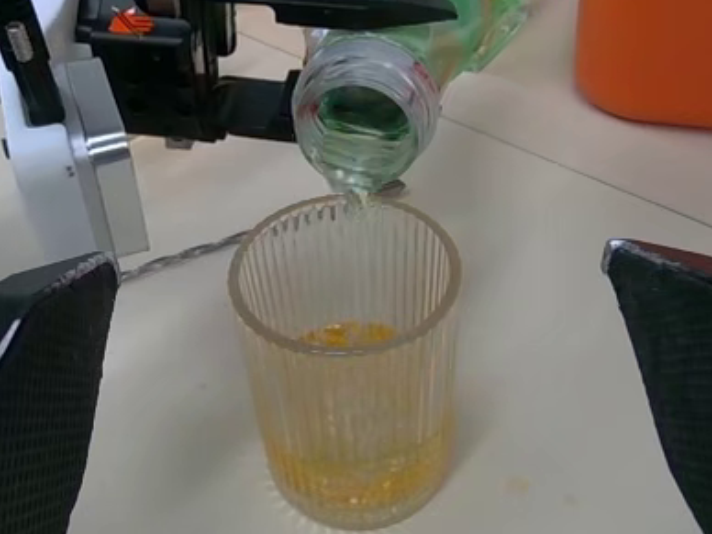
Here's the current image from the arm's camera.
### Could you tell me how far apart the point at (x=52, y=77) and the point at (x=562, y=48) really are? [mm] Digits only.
408

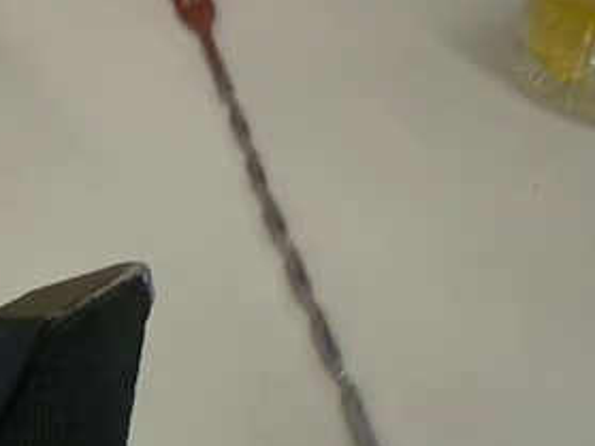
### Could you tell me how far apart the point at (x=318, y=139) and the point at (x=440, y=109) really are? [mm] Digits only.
44

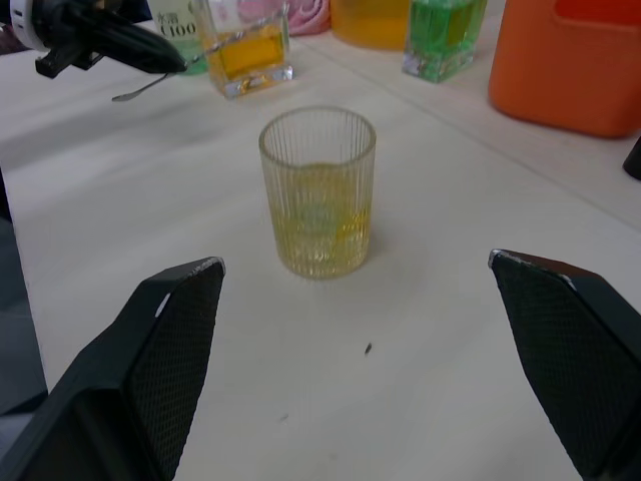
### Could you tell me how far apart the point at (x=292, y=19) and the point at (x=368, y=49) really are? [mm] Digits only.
121

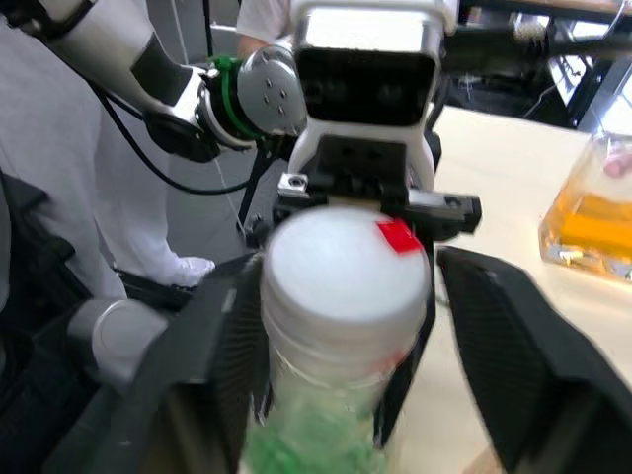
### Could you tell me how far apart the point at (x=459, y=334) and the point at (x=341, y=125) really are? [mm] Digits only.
80

